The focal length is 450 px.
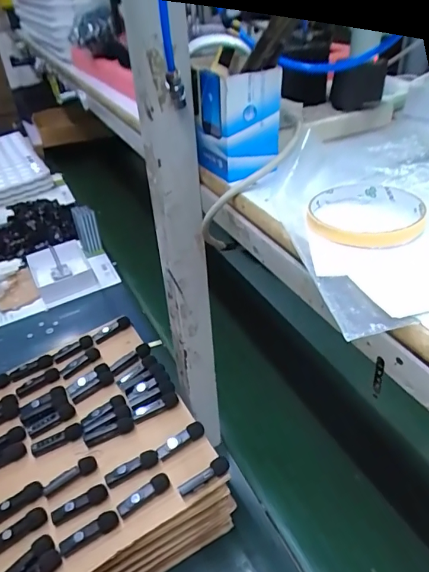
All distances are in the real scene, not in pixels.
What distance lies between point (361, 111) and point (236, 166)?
0.562ft

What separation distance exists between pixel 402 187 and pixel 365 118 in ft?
0.532

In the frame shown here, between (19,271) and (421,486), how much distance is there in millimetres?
947

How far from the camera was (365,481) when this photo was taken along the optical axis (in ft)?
2.181

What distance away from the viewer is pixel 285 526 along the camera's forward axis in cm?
63.9

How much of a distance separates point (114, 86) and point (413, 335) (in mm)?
751

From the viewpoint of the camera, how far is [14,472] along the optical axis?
56.7 centimetres

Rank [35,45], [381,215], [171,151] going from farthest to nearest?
[35,45], [171,151], [381,215]

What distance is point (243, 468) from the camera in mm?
668

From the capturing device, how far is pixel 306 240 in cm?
30.6

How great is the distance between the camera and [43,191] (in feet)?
4.810

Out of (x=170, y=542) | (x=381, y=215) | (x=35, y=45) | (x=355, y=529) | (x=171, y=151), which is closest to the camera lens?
(x=381, y=215)

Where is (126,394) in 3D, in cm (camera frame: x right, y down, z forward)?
(-12.2, 15.1, 61.9)

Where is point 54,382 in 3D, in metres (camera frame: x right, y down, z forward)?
(-0.238, 0.145, 0.667)

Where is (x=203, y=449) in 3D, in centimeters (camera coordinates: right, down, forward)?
(-1.4, 20.6, 56.1)

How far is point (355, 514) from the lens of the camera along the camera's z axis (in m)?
0.664

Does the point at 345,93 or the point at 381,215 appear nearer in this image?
the point at 381,215

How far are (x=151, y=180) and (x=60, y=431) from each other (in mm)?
372

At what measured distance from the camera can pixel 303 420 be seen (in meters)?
0.663

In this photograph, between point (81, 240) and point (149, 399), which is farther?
point (81, 240)

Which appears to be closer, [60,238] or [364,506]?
[364,506]

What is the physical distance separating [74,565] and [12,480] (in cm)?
14.3

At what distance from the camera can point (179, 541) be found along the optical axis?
1.762 feet
